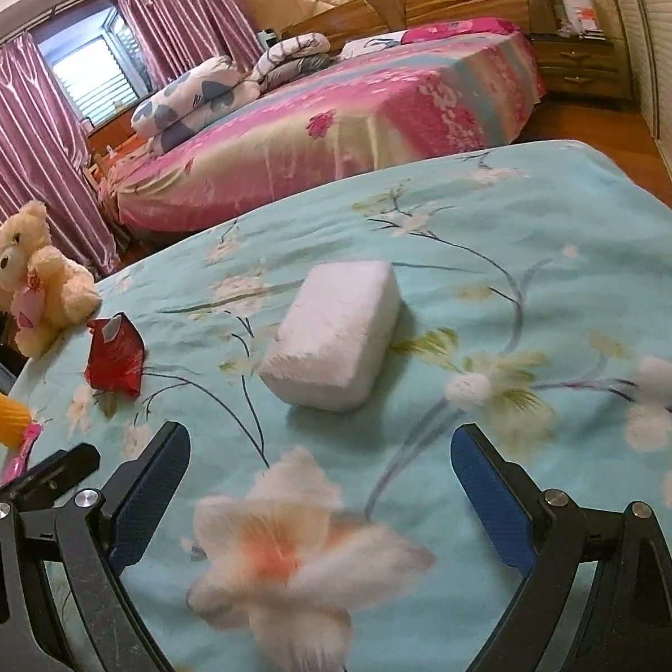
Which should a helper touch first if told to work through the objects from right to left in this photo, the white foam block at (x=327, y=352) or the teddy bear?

the white foam block

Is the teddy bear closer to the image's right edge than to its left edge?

no

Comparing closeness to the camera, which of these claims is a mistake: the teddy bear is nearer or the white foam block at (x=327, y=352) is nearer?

the teddy bear is nearer

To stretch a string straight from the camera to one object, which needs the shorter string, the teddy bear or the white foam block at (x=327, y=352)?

the white foam block

